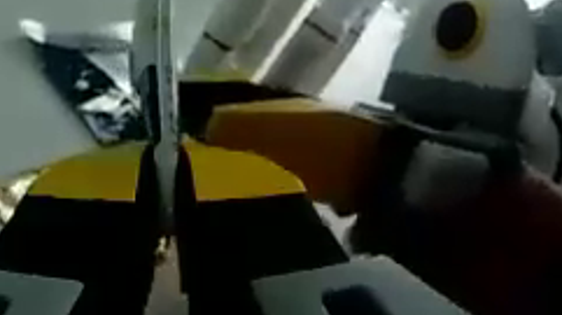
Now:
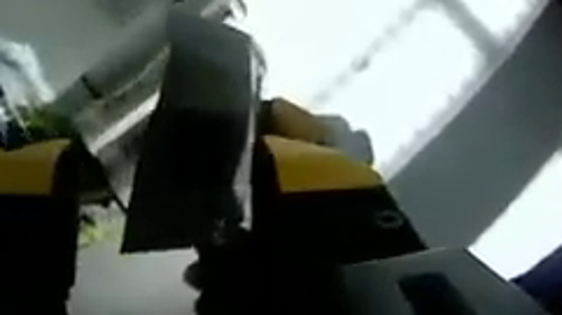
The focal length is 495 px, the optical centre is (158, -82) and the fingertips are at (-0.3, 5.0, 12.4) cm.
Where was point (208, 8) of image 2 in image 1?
out of view
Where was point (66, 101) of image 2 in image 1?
[195, 64]
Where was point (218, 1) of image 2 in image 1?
out of view
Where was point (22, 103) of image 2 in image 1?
[132, 90]
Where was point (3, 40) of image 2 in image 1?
[111, 26]
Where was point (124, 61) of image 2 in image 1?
[241, 1]
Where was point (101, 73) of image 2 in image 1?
[221, 23]
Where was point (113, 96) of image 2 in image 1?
[242, 44]
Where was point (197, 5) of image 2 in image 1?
out of view
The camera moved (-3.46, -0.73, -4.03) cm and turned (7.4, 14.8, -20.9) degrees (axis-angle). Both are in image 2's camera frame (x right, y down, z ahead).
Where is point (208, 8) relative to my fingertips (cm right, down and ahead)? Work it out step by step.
Match in image 1: out of view, so can't triangulate
Estimated depth ≈ 36.3 cm
Right of the camera = (x - centre x) · depth / focal length = (208 - 158) · 36.3 / 495 = 3.7 cm
Down from the camera = (y - centre y) · depth / focal length = (8 - (-82)) · 36.3 / 495 = 6.6 cm
From the fingertips = (right, down, depth) - fingertips = (3.7, 6.6, 36.3) - (-0.3, 5.0, 12.4) = (4.0, 1.6, 23.9) cm
Would the fingertips close on that exact spot? no
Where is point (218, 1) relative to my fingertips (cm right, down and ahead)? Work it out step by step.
Match in image 1: out of view, so can't triangulate
Estimated depth ≈ 36.3 cm
Right of the camera = (x - centre x) · depth / focal length = (218 - 158) · 36.3 / 495 = 4.4 cm
Down from the camera = (y - centre y) · depth / focal length = (1 - (-82)) · 36.3 / 495 = 6.1 cm
From the fingertips = (right, down, depth) - fingertips = (4.4, 6.1, 36.3) - (-0.3, 5.0, 12.4) = (4.7, 1.1, 23.9) cm
Would the fingertips close on that exact spot? no
